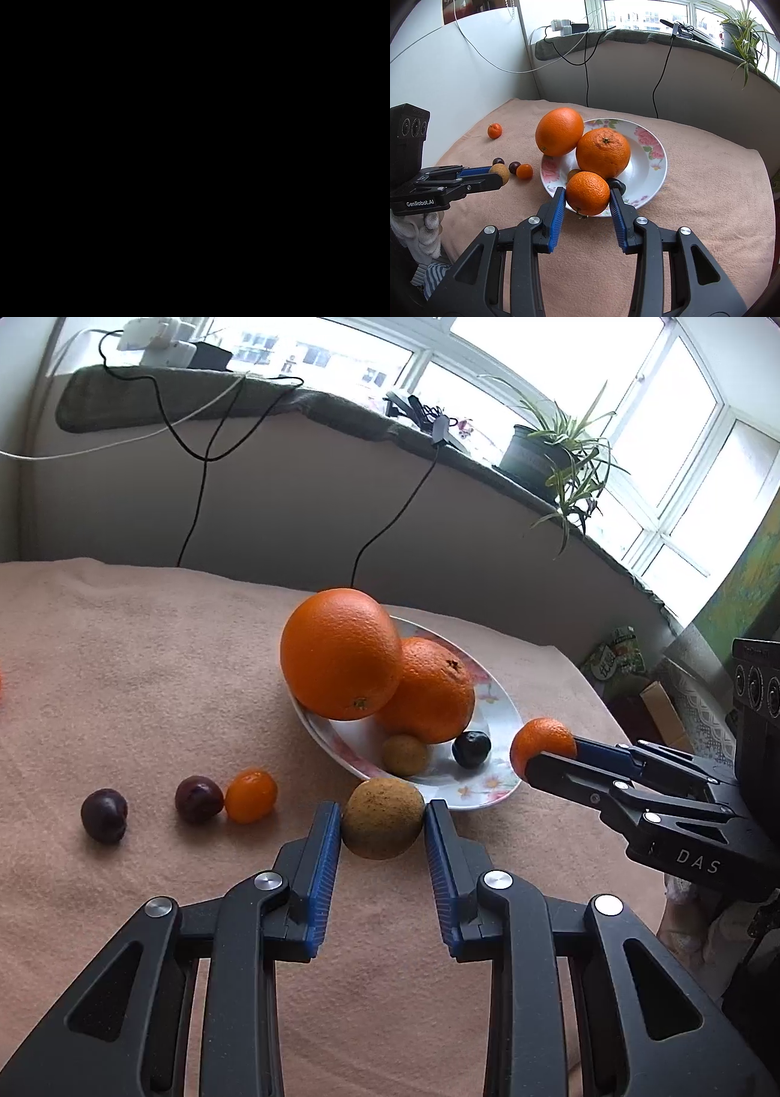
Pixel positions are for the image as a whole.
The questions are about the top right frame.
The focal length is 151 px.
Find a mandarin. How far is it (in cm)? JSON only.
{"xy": [587, 192], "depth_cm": 10.7}
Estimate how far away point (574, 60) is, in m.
0.43
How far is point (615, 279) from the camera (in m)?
0.12
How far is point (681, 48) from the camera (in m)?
0.26
